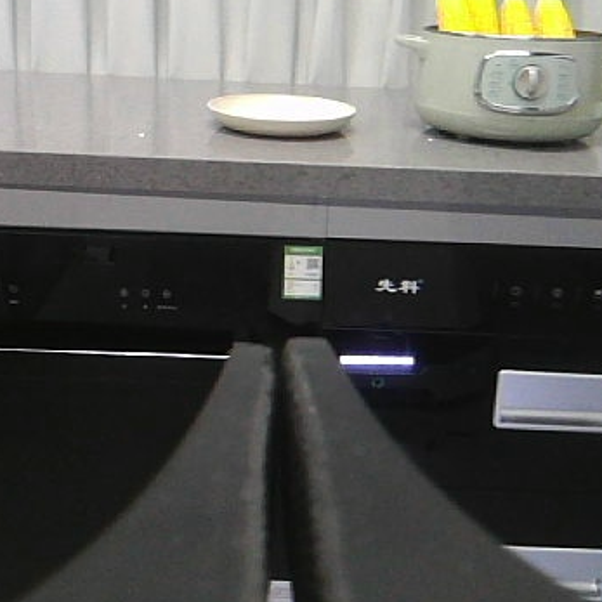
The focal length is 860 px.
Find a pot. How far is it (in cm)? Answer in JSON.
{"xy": [505, 87], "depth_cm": 102.3}
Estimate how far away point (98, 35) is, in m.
1.557
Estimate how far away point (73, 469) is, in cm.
103.5
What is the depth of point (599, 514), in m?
1.061
